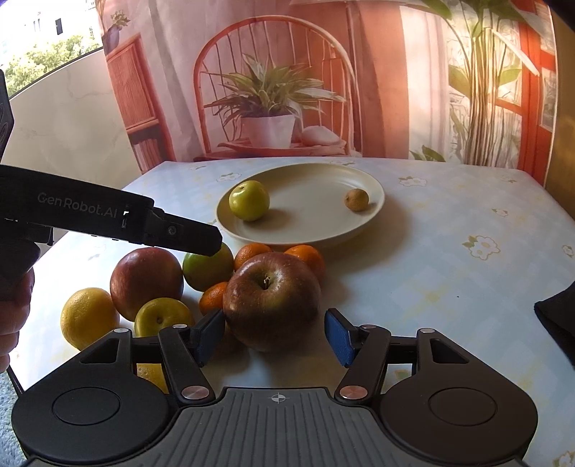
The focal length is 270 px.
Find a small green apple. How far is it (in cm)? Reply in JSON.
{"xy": [249, 200], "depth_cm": 29.2}
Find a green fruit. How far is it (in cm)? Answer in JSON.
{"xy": [205, 269], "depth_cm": 21.4}
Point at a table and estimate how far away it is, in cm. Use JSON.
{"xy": [449, 287], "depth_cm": 19.0}
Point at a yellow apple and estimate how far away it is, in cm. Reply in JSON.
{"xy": [162, 318], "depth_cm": 16.8}
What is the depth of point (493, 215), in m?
0.251
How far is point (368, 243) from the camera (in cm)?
25.5
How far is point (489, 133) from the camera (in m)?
0.400
